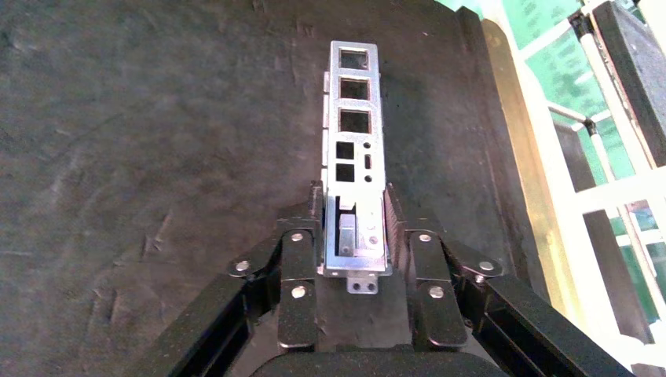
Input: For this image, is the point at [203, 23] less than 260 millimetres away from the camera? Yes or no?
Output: Yes.
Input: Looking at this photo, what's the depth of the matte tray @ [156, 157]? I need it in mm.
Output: Roughly 142 millimetres.
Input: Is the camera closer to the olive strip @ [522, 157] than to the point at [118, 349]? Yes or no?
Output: No.
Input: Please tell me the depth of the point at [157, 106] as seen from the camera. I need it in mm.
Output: Roughly 149 millimetres.
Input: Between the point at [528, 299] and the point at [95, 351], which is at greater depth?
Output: The point at [95, 351].
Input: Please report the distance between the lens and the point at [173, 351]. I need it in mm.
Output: Roughly 76 millimetres.
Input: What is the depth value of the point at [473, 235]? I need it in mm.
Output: Roughly 232 millimetres.
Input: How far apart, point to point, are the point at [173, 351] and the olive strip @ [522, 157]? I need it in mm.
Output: Roughly 304 millimetres.
